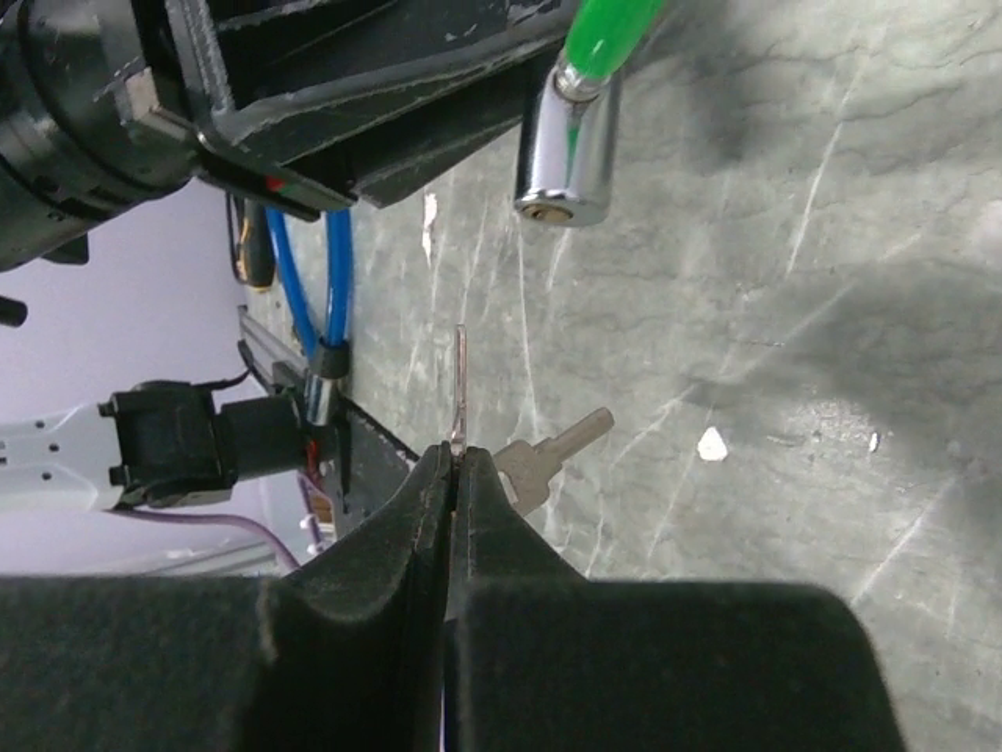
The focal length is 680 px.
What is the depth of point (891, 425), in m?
0.132
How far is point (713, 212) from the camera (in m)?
0.163
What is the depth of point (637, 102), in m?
0.179
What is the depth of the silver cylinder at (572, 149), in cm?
14.9
